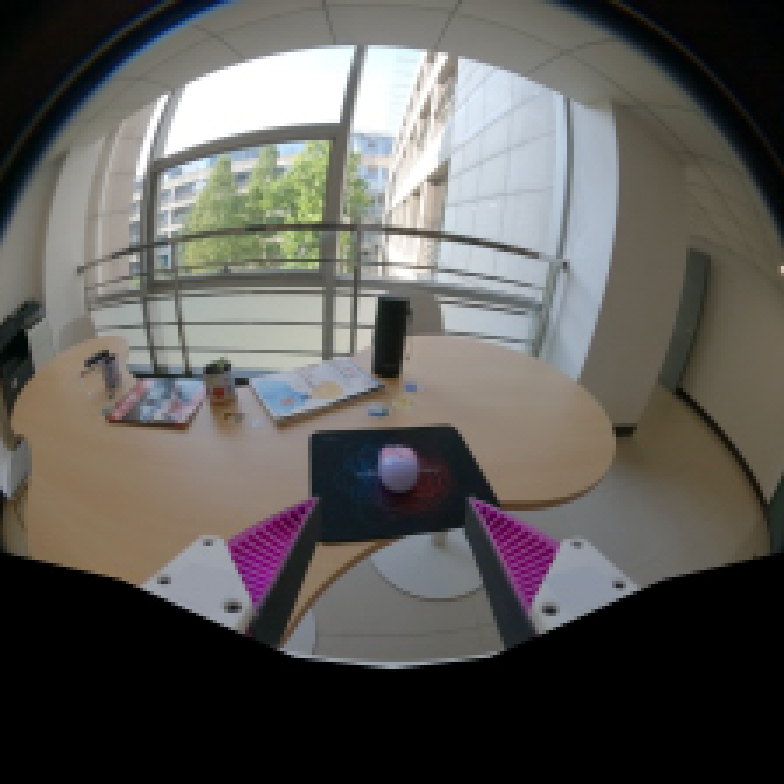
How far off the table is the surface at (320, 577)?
0.0 cm
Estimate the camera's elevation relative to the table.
37.6 cm
